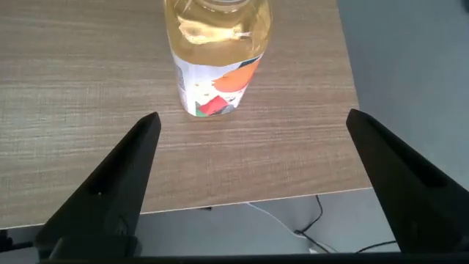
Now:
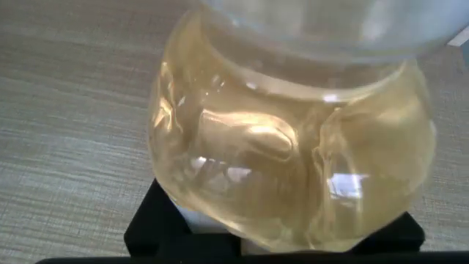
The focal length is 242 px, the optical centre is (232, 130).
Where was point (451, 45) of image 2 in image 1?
out of view
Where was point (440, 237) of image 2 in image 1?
[301, 83]
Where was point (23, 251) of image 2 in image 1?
[31, 135]
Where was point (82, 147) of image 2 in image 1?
[45, 64]
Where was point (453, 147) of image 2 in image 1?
[312, 28]
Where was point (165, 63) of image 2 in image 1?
out of view
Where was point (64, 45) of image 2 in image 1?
out of view
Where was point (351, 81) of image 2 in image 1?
out of view
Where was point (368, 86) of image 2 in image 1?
out of view
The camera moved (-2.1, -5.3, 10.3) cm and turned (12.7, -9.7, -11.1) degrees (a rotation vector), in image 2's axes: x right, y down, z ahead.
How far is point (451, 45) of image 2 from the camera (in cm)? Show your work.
Same point in image 1: out of view, so can't triangulate
Estimated depth ≈ 25.8 cm
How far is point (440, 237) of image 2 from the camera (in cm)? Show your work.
Same point in image 1: (301, 83)
Lens distortion: small
With the camera's turn undone = (301, 83) rotated by (-12.7, 9.7, 11.1) degrees = (350, 155)
Parallax in x = 350 - 440 = -90 px
Pixels from centre = 350 - 232 = 118 px
Depth = (focal length * move right - pixels from centre * move ahead) / parallax = (242 * (-2.1) - 118 * 10.3) / (-90) = (-508.2 - 1215.4) / (-90) = -1723.6 / (-90) = 19.2 cm
